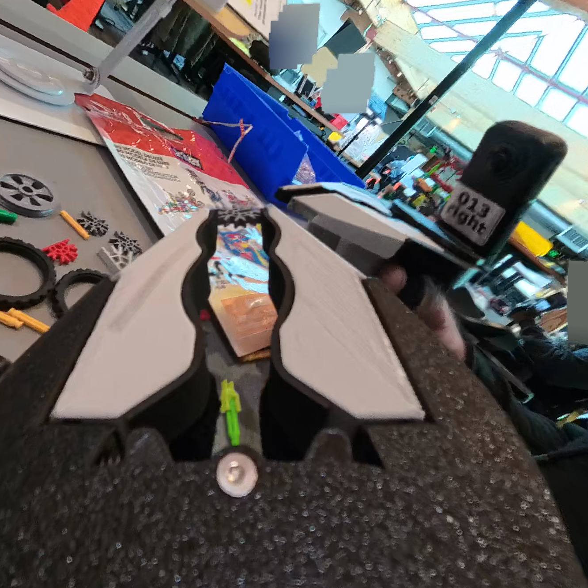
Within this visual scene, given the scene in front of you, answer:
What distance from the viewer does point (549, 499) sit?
63 mm

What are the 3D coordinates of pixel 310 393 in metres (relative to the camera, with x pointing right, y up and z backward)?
(0.002, -0.018, -0.071)

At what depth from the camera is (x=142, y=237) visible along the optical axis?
0.856 ft

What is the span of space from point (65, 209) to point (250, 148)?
15.66 inches

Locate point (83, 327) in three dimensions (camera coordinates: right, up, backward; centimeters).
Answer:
(-4.8, -0.7, -7.6)

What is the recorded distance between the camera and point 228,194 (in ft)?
1.431

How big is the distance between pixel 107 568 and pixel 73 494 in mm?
11

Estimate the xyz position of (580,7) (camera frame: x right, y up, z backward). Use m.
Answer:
(2.603, 2.679, -3.335)

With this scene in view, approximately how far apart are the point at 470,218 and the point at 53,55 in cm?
48.4

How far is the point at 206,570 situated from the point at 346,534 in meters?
0.018

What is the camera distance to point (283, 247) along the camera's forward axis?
10.7 cm

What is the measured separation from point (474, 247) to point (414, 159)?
5142 mm

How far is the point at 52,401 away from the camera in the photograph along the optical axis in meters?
0.063

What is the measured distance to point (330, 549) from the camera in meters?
0.050

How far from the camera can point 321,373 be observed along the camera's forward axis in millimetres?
74

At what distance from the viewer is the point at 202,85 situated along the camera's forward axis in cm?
407.8

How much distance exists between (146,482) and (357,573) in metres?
0.029

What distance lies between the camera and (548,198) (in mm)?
5195
